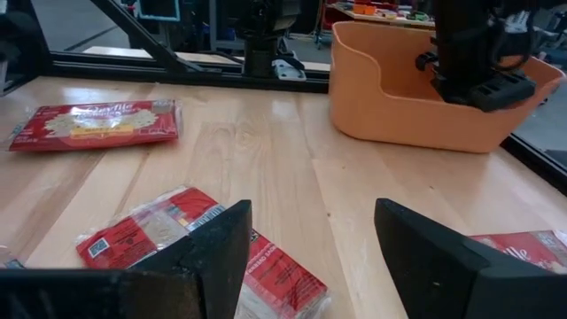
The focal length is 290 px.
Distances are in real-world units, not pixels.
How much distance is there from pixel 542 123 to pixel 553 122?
14.7 cm

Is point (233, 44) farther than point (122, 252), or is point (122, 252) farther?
point (233, 44)

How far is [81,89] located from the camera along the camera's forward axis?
1.412 feet

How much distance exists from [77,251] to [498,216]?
383mm

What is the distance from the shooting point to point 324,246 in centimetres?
23.9

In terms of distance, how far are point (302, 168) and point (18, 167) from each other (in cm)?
28.4

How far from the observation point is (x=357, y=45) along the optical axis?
18.00 inches

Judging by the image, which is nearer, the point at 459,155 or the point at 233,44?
the point at 459,155

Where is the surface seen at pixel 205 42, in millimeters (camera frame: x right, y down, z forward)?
(-692, -1032, 2504)

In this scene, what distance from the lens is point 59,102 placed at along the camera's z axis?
391mm

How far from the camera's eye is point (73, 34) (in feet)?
10.02

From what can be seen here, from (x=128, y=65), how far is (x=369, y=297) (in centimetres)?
52.1

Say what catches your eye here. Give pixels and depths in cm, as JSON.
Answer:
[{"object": "basket", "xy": [400, 89], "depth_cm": 50.5}]

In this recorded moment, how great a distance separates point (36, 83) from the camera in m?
0.43

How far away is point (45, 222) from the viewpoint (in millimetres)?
228

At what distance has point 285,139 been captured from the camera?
1.222 ft

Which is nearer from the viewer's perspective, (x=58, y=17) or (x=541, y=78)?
(x=541, y=78)

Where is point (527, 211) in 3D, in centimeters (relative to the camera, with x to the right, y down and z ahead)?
(26.2, 5.5, 30.7)
